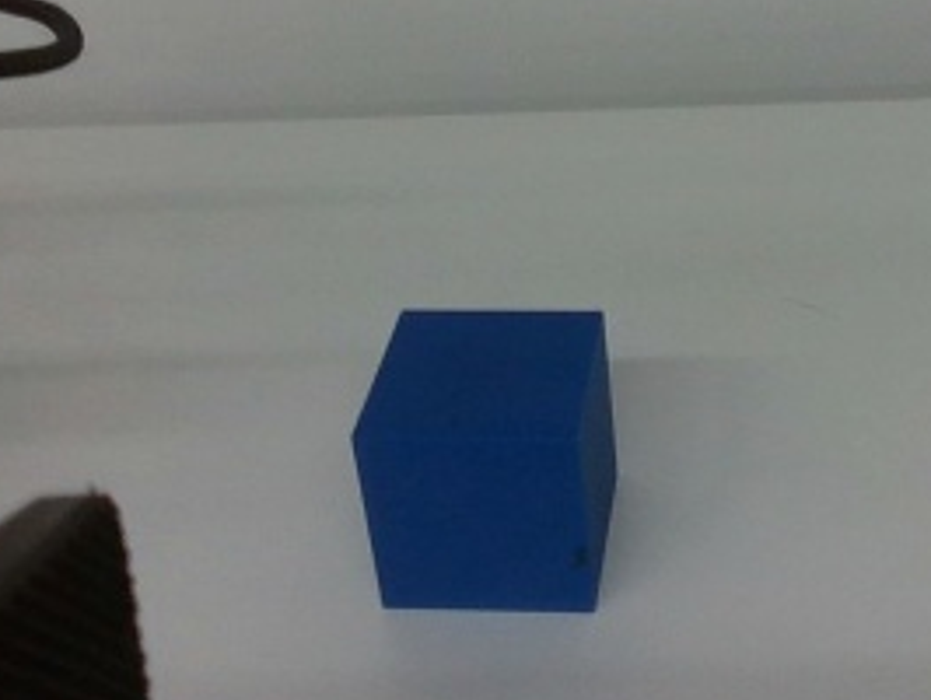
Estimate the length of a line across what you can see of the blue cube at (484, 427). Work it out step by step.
Physical size ≈ 6.7 cm
Edges: (484, 313), (484, 610)
Size in pixels = 610 - 313 = 297 px
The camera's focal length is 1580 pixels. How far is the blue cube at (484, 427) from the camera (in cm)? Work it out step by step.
Distance from the camera = focal length × physical size / size in pixels = 1580 × 6.7 / 297 = 35.6 cm
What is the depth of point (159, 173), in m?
0.558
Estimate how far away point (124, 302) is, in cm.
48.3
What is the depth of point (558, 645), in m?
0.349
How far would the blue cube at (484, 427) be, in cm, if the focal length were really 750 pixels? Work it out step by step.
Distance from the camera = focal length × physical size / size in pixels = 750 × 6.7 / 297 = 16.9 cm
